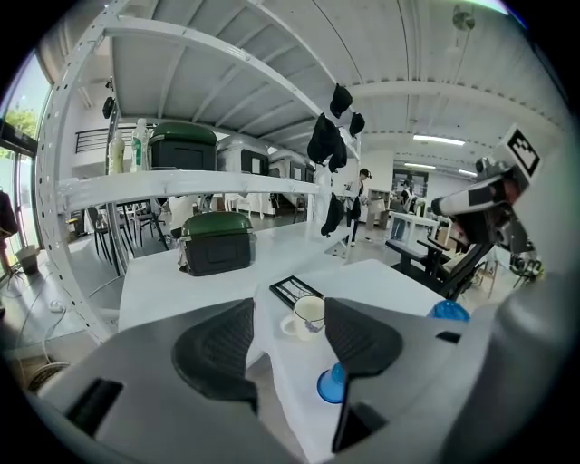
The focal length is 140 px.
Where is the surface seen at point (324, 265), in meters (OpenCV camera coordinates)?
(0.429, 0.398, 1.585)

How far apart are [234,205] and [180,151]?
3.603 meters

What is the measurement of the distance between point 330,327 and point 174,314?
0.451m

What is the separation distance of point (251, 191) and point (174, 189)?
0.679 ft

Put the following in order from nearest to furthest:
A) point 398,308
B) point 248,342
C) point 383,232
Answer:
point 248,342
point 398,308
point 383,232

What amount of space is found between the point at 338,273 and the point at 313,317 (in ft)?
1.142

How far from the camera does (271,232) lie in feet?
3.923

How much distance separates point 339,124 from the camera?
1311 mm

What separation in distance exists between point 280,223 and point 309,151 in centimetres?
285.9

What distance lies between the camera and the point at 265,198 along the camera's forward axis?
3.920 meters

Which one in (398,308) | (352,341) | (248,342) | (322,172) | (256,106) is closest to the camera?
(352,341)

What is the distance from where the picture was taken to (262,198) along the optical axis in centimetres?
374.3

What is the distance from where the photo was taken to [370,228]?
13.315ft

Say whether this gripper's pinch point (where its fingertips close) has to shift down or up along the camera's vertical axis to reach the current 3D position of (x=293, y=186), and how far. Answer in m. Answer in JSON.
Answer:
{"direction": "up", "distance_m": 0.238}

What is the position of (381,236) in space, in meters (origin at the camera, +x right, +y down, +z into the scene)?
(2.578, 0.138, 3.372)

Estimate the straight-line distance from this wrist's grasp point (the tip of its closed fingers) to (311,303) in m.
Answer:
0.227

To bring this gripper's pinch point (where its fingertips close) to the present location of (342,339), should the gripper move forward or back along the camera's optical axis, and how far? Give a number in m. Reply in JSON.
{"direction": "back", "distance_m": 0.041}

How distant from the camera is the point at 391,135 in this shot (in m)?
2.893

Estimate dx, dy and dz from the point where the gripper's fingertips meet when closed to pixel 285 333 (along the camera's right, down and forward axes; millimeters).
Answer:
(-16, 201, 184)

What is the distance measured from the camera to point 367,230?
3.942 meters

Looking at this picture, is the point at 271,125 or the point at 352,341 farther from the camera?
the point at 271,125

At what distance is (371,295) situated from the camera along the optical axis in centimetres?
41.8

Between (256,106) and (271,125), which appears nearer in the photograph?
(256,106)

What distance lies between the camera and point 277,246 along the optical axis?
0.880 m

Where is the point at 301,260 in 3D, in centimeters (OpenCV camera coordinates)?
(6.3, 14.9, 70.1)

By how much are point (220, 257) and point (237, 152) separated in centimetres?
48.9

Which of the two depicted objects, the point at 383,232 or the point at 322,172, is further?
the point at 383,232
